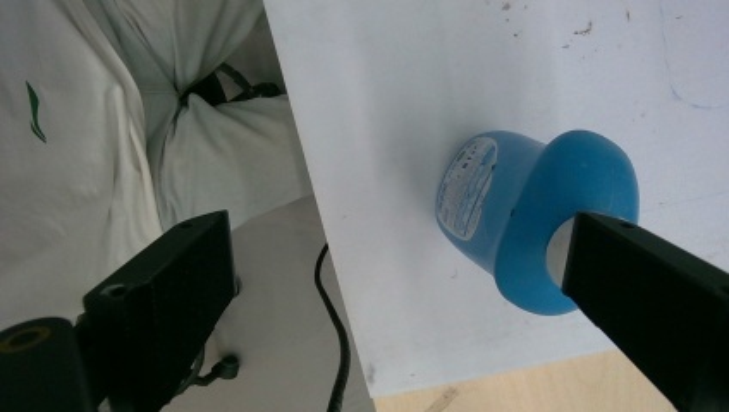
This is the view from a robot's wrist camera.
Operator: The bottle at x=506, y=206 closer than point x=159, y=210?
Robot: yes
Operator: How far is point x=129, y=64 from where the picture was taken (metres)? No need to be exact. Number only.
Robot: 0.41
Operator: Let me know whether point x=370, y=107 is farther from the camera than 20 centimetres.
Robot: yes
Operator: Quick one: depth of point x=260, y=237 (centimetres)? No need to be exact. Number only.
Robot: 104
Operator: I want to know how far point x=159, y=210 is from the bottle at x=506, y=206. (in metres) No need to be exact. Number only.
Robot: 0.39
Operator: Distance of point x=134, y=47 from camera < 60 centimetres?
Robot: yes
